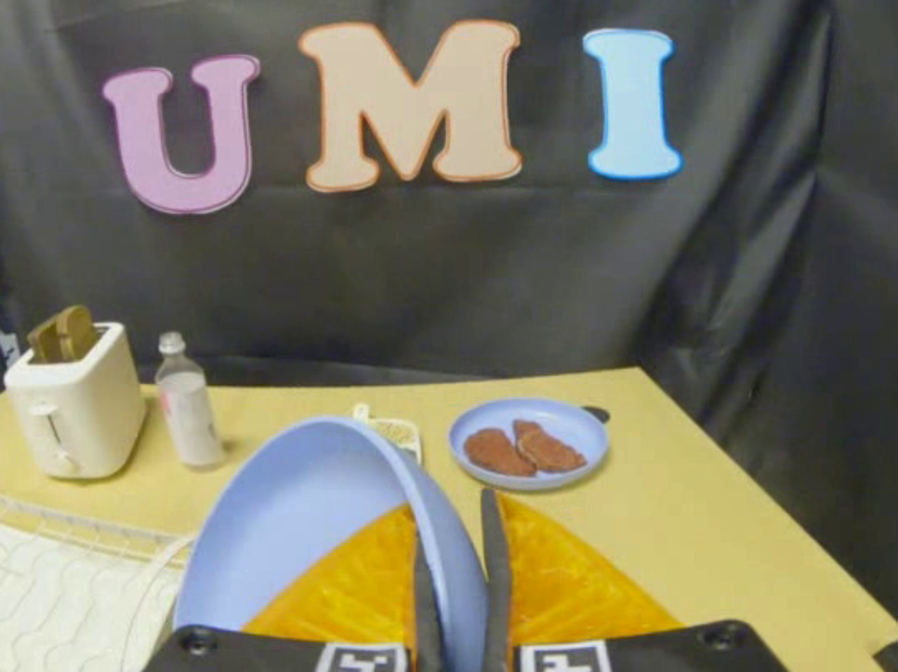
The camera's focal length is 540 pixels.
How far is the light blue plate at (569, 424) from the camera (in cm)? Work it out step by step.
Actual size ≈ 19.4 cm
Edges: (449, 445), (607, 445)
Size in pixels = 607 - 449 = 158 px
Depth = focal length × actual size / size in pixels = 540 × 19.4 / 158 = 66.3 cm
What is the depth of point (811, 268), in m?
0.931
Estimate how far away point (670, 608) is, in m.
0.368
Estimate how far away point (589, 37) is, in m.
0.851
